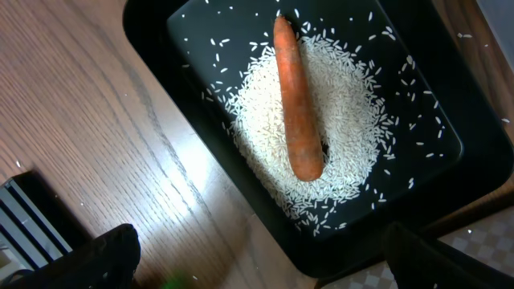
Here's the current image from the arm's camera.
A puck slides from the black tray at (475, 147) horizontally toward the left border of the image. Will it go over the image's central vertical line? yes
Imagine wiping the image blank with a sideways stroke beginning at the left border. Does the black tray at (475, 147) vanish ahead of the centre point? no
